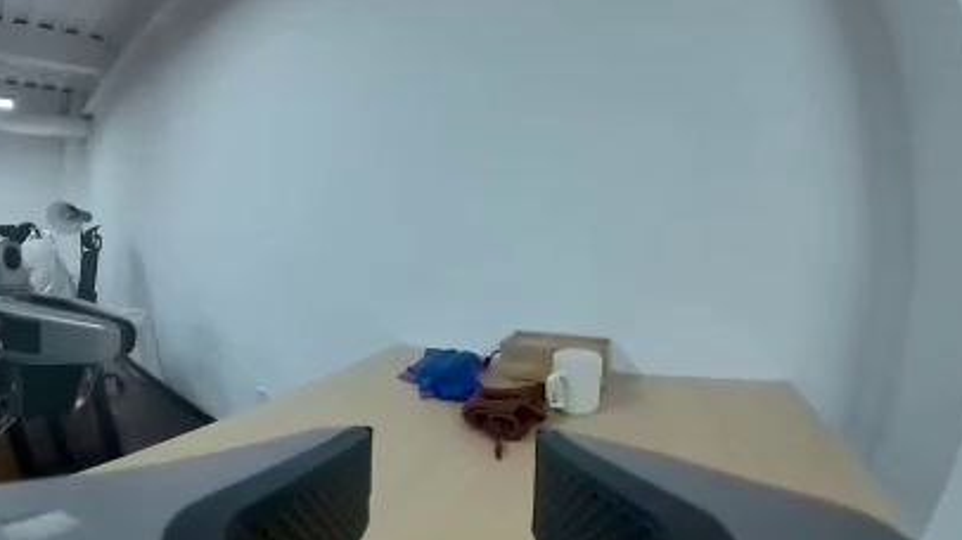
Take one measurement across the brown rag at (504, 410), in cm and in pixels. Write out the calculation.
Real size ≈ 11.4 cm
Edge pixels: (481, 432), (534, 384)
Size in pixels = sqrt((534 - 481)^2 + (432 - 384)^2) = 72 px
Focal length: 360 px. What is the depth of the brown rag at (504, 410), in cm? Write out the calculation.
Distance from the camera = focal length * real size / size in pixels = 360 * 11.4 / 72 = 57.0 cm
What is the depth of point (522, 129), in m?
0.806
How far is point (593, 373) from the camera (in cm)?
57.6
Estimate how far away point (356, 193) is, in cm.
106.7
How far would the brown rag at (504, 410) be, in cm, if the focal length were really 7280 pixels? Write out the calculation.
Distance from the camera = focal length * real size / size in pixels = 7280 * 11.4 / 72 = 1152.7 cm
